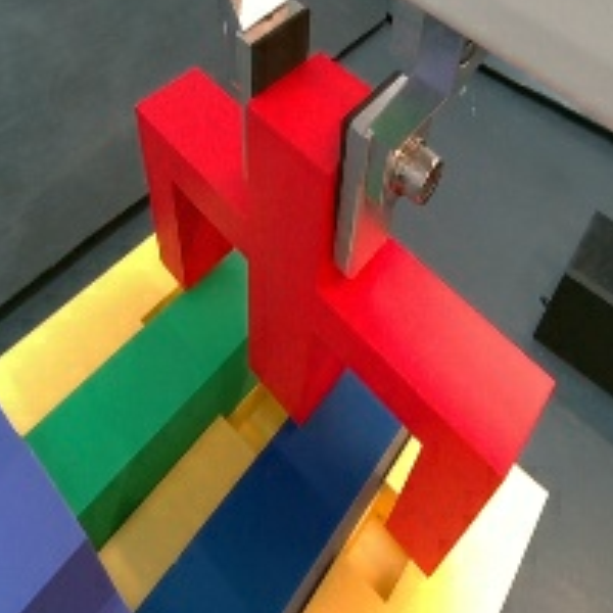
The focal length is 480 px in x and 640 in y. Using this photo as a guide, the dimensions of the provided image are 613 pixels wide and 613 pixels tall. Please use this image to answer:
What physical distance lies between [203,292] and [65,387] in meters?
0.076

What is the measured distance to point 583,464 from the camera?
293 mm

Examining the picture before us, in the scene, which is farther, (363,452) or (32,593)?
(363,452)

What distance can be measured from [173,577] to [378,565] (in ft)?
0.343

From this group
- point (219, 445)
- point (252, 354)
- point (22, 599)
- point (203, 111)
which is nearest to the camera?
point (22, 599)

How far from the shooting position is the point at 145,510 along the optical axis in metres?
0.202

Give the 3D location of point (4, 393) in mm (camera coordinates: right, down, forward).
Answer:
(-146, 32, 223)

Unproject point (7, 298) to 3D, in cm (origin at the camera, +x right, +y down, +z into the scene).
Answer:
(-20.0, -0.4, 31.0)

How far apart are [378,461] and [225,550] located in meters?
0.064

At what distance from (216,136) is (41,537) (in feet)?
0.359

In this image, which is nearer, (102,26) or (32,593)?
(32,593)

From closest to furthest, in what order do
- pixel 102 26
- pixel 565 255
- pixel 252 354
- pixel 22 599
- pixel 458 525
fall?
1. pixel 22 599
2. pixel 458 525
3. pixel 252 354
4. pixel 102 26
5. pixel 565 255

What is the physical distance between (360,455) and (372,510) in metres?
0.055

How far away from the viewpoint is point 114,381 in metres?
0.200

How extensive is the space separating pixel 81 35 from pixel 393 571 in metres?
0.341

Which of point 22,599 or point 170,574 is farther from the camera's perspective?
point 170,574

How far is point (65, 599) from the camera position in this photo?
0.125 meters

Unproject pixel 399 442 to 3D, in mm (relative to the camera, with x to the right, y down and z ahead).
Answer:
(41, 45, 214)

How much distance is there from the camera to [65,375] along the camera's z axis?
232 millimetres

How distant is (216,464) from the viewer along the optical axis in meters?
0.216

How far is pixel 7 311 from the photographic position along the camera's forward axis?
316 millimetres

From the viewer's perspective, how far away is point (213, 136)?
0.557 ft

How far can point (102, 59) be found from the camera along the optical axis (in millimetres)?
353
